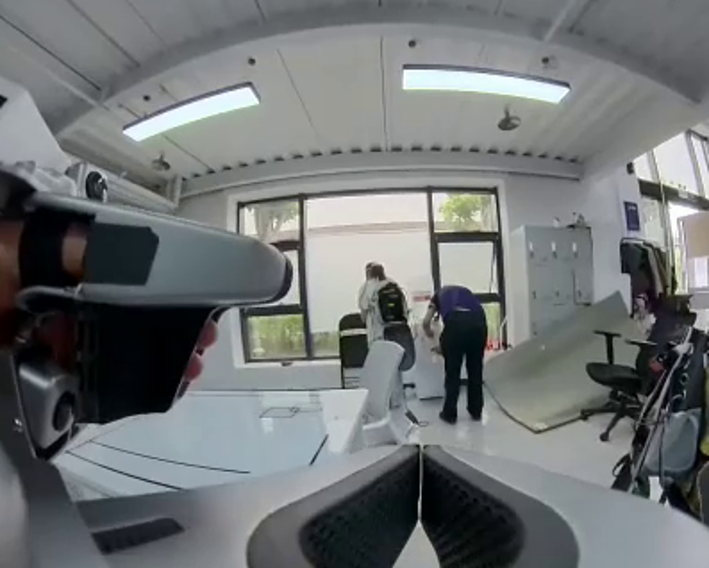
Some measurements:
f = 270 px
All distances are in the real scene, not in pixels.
Q1. How far does the spot at pixel x=593, y=365 sit from the spot at pixel x=467, y=136?
A1. around 2.70 metres

Q2. Is a white wall visible? (Y/N)
A2. Y

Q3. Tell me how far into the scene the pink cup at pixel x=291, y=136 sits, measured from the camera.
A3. This photo doesn't show any pink cup.

Q4. From where this photo was taken, how far away is the spot at pixel x=470, y=70?
A4. around 1.41 metres

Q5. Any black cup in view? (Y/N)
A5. N

